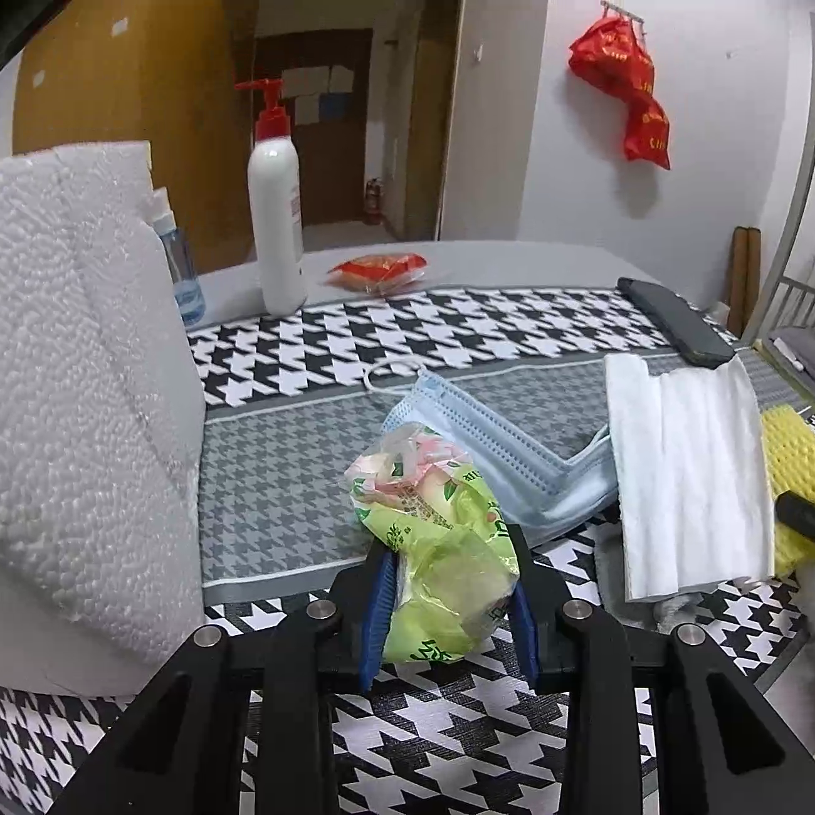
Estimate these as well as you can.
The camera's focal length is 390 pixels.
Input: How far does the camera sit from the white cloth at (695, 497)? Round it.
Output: 13 cm
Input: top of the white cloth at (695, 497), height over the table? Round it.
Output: 6 cm
